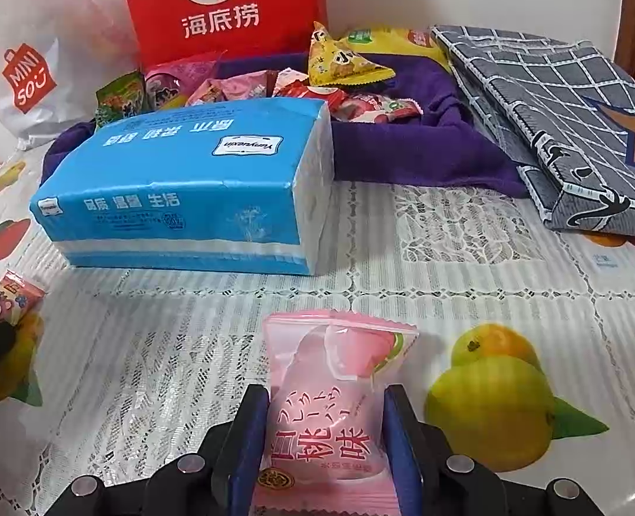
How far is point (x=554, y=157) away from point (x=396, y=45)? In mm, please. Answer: Roughly 271 mm.
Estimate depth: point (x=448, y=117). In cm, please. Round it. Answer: I'd say 21 cm.
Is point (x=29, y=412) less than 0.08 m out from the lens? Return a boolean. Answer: False
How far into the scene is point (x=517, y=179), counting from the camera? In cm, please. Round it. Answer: Roughly 21 cm from the viewpoint.
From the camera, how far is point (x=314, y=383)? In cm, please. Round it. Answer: That's 10 cm.
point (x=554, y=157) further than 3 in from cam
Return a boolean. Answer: True
